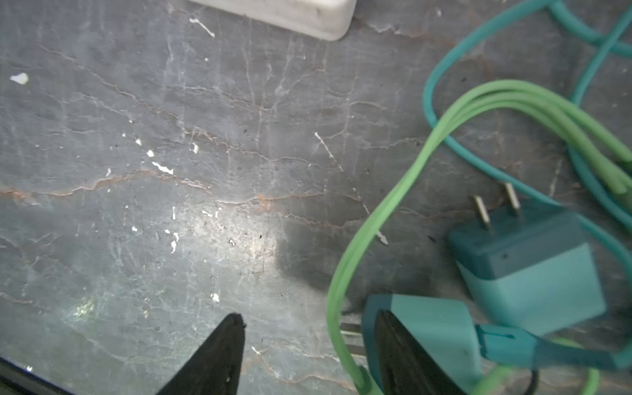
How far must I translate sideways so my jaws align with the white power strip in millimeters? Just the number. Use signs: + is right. +6
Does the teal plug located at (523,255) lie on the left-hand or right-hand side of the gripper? right
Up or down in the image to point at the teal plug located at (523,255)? up
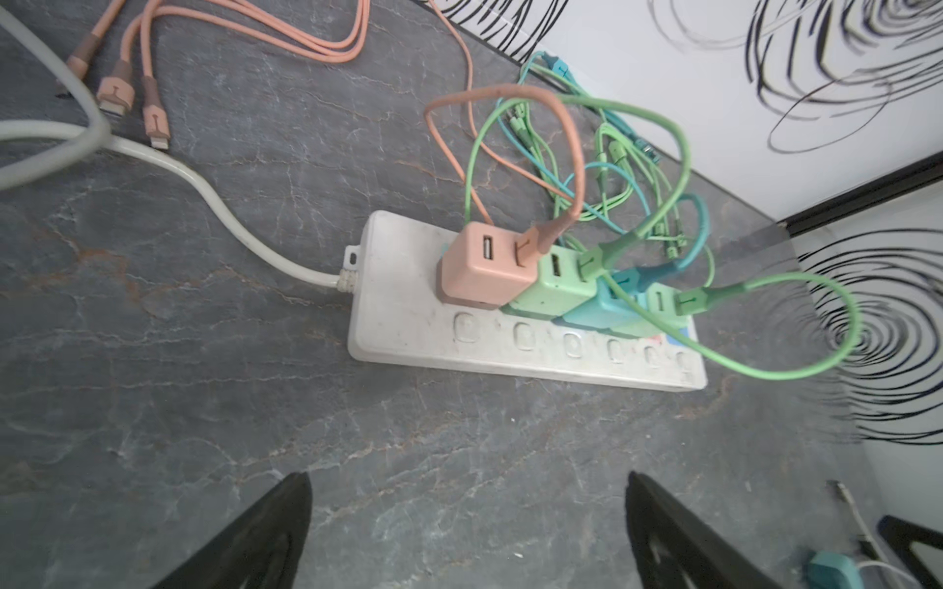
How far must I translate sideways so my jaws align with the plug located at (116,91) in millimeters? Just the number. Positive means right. -172
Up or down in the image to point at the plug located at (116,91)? up
